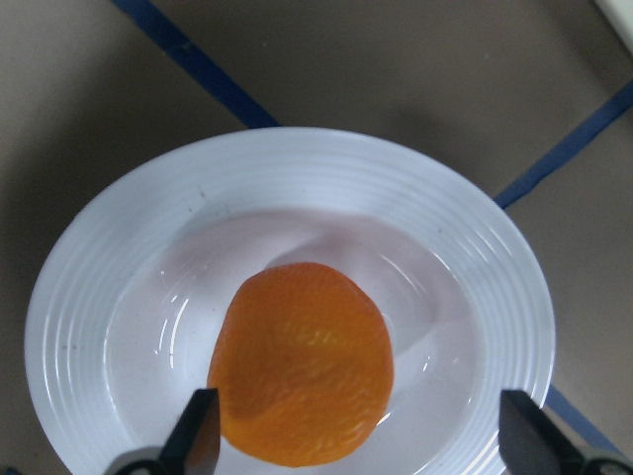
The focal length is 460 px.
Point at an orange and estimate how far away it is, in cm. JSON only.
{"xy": [302, 368], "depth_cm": 14.6}
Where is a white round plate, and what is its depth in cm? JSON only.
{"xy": [139, 281], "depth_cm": 18.2}
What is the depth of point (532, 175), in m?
0.202
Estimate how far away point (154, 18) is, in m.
0.171
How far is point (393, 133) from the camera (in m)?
0.191
